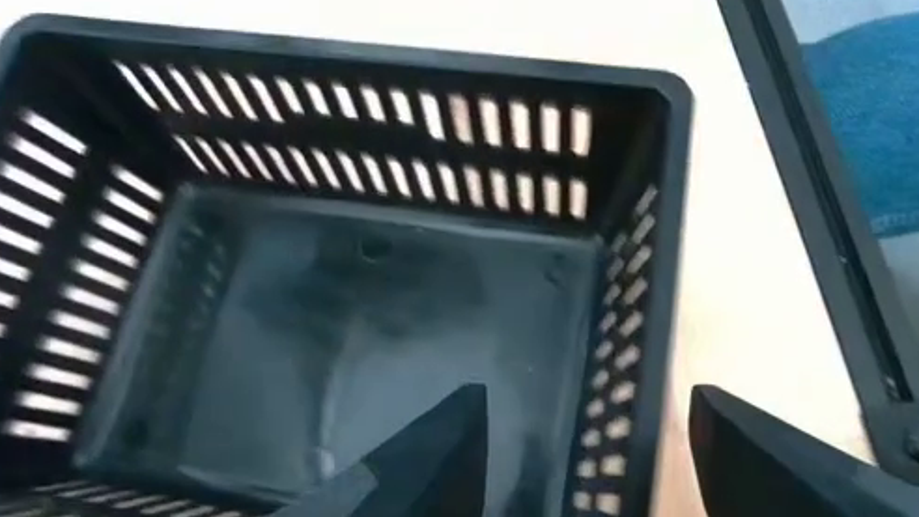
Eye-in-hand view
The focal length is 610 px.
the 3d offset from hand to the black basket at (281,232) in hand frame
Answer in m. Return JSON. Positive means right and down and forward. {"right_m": -0.081, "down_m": -0.018, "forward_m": 0.069}
